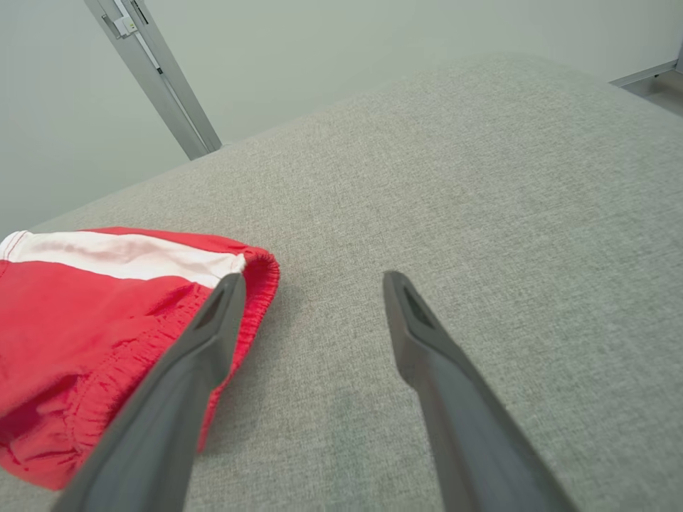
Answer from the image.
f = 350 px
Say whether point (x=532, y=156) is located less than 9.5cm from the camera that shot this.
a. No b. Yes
a. No
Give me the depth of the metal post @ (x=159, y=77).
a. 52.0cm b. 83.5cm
a. 52.0cm
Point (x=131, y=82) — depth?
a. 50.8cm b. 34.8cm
a. 50.8cm
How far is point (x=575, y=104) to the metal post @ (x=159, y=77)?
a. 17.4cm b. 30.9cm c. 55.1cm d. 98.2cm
c. 55.1cm
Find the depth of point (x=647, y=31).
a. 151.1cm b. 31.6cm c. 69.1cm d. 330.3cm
c. 69.1cm
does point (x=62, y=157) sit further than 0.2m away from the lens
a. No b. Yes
b. Yes
